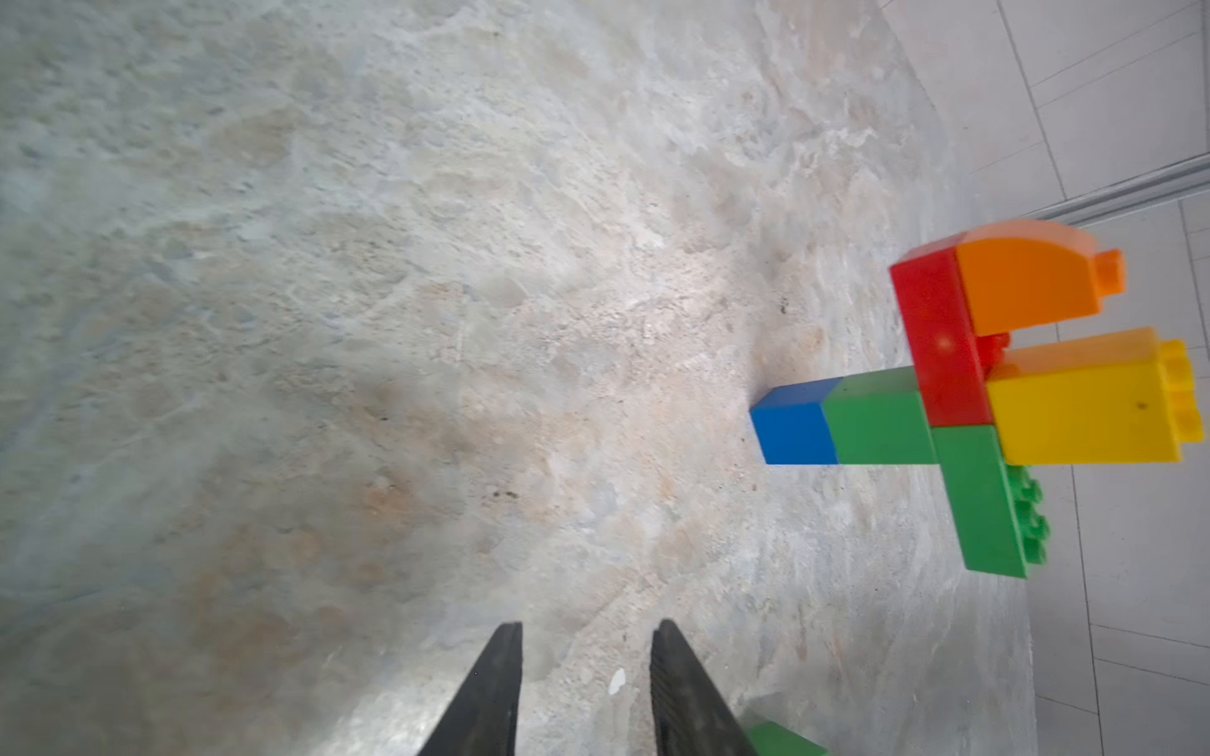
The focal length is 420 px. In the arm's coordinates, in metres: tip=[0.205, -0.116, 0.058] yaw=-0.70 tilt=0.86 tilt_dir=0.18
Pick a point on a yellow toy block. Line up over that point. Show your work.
Yellow toy block: pixel (1060, 405)
Spot straight below the gripper: (495, 589)
Error right in the image ≈ 0.148 m
Error up in the image ≈ 0.054 m
Image right, in the arm's axes = (cos(yaw), sin(yaw)) = (cos(-0.70), sin(-0.70)) = (0.765, -0.644)
Image up, in the arm's axes = (-sin(yaw), cos(yaw)) = (0.644, 0.765)
Move = error right × image right + error up × image up = 0.148 × (0.765, -0.644) + 0.054 × (0.644, 0.765) = (0.148, -0.054) m
Goal = tip + move = (0.205, -0.116) + (0.148, -0.054) = (0.353, -0.170) m
Distance to move = √(0.148² + (-0.054)²) = 0.158 m
Lined up to begin with (within 0.02 m)? 0.158 ≥ 0.02, so no
